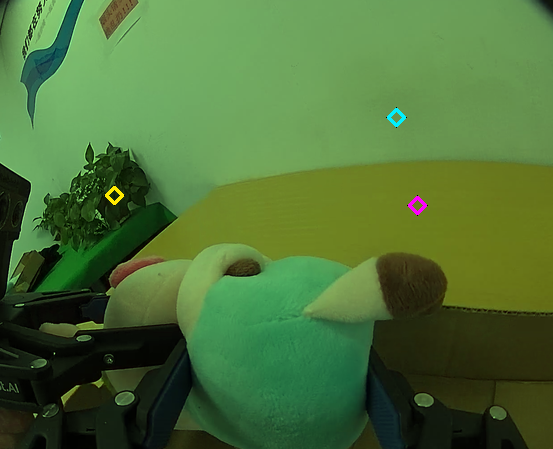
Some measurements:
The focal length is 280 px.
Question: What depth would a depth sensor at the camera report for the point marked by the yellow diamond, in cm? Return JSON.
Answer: {"result_cm": 89.6}

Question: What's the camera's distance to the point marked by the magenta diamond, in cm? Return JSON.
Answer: {"result_cm": 37.4}

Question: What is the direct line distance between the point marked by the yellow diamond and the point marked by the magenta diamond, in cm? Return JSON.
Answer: {"result_cm": 96.4}

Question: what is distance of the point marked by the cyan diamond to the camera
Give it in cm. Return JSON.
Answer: {"result_cm": 51.0}

